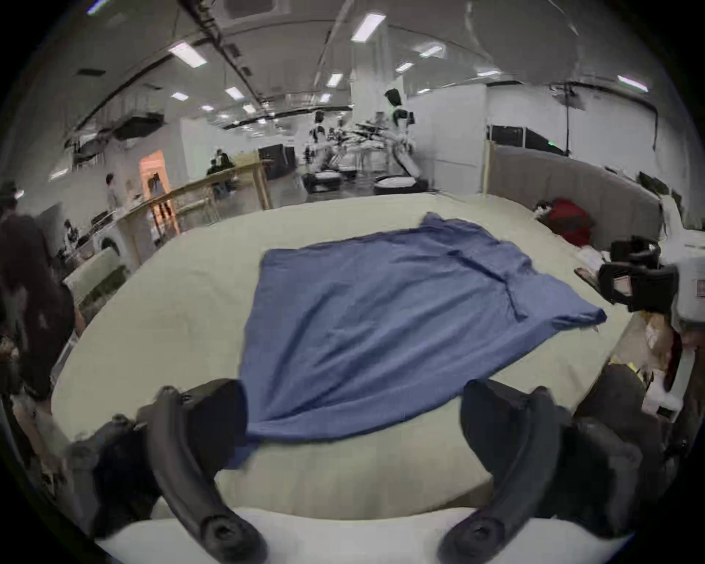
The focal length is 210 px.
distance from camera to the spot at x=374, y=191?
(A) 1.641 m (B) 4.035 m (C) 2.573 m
(C)
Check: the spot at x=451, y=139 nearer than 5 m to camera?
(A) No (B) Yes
(B)
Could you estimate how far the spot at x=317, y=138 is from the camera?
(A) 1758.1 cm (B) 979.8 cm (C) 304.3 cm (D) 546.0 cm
(C)
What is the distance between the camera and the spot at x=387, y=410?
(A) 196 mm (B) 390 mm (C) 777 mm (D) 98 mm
(A)
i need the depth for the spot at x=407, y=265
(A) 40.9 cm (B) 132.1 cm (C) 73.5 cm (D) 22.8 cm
(A)
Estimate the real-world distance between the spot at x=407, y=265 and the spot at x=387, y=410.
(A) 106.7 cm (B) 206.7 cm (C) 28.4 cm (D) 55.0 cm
(C)
